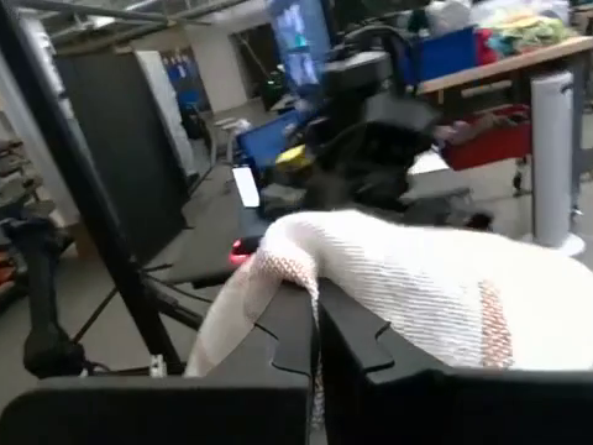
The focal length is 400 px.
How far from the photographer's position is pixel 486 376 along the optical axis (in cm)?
3.7

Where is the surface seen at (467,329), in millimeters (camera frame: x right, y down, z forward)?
(41, 26, 99)

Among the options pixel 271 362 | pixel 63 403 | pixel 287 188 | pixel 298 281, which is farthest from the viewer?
pixel 287 188

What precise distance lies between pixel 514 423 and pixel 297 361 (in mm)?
32

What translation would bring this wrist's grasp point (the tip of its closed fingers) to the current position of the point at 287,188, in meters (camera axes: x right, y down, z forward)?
(-0.011, -0.047, 0.223)

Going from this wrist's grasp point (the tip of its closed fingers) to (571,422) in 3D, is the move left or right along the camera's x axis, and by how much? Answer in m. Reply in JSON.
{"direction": "right", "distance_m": 0.023}

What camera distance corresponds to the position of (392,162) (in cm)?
33.2

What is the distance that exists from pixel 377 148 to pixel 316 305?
261mm

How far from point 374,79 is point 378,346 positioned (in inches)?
12.81

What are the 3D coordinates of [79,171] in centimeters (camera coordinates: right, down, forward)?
(-30.4, -7.2, 53.8)

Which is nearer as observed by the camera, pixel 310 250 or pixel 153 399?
pixel 153 399

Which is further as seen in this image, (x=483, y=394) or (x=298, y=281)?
(x=298, y=281)

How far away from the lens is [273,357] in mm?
63

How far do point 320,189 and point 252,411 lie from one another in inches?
11.14

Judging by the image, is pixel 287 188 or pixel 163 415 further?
pixel 287 188

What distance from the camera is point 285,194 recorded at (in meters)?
0.334

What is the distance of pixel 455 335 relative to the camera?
98 mm

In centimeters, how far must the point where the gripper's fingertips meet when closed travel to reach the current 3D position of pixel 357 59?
29.8

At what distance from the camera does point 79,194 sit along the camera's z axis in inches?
21.56

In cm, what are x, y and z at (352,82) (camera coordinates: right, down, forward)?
(4.8, -12.2, 35.4)

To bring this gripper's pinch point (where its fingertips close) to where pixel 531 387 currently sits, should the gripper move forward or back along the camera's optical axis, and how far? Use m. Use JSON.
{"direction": "back", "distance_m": 0.073}

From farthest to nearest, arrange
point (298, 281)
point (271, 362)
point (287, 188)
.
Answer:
1. point (287, 188)
2. point (298, 281)
3. point (271, 362)

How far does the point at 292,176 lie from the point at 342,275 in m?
0.234

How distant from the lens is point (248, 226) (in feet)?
4.491

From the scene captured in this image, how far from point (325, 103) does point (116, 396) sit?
374 mm

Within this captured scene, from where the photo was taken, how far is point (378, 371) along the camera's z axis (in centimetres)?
6.1

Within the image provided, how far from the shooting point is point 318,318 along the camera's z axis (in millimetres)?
87
